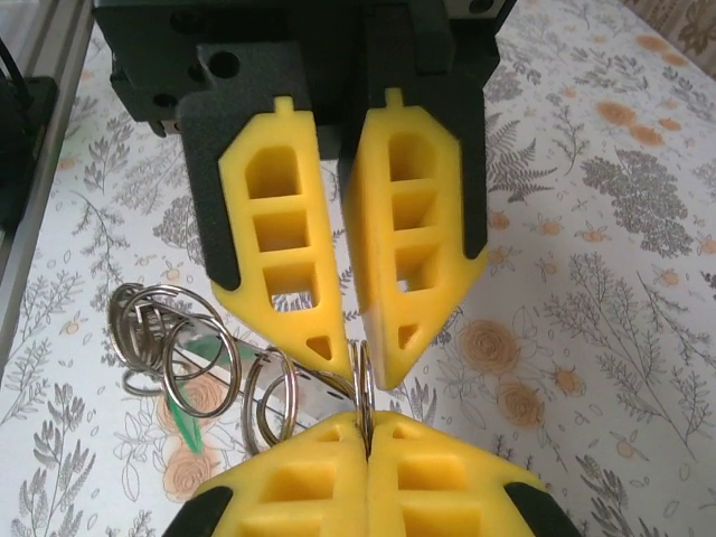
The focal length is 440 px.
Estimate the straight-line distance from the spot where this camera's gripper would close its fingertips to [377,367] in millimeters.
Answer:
17

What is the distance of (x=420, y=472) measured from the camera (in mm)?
72

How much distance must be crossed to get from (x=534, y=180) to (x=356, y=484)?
382mm

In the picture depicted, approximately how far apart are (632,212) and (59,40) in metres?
0.630

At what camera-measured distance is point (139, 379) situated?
27.1 cm

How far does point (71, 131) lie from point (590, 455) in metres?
0.496

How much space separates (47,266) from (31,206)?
0.228 ft

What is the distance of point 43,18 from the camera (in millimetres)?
521

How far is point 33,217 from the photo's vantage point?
0.344 m

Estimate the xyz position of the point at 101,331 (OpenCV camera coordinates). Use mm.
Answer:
(-174, 42, 290)

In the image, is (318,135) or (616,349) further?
(616,349)

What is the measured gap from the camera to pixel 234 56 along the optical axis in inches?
3.51

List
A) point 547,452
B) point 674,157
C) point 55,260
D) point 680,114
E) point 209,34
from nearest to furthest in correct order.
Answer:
1. point 209,34
2. point 547,452
3. point 55,260
4. point 674,157
5. point 680,114

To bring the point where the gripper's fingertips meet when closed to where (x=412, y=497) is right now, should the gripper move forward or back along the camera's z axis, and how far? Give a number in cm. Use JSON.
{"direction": "back", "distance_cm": 3.3}

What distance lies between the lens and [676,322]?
0.313 meters

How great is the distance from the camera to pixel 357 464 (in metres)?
0.069

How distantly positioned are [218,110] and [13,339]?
0.292 m

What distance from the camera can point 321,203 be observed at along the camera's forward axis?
90mm

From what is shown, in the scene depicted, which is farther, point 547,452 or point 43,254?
point 43,254

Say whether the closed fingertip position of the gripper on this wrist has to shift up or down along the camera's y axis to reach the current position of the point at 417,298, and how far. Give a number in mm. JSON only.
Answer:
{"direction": "up", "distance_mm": 29}

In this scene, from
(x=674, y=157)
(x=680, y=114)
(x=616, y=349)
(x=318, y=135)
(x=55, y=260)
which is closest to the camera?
(x=318, y=135)

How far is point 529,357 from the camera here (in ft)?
0.961

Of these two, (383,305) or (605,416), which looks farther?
(605,416)

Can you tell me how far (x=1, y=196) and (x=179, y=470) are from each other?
268mm

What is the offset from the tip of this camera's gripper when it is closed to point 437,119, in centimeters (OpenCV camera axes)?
(1.5, -6.8, 0.1)

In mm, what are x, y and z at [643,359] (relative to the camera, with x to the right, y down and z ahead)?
(193, 62, 295)

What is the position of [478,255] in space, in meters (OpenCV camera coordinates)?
(0.027, -0.003, 0.100)
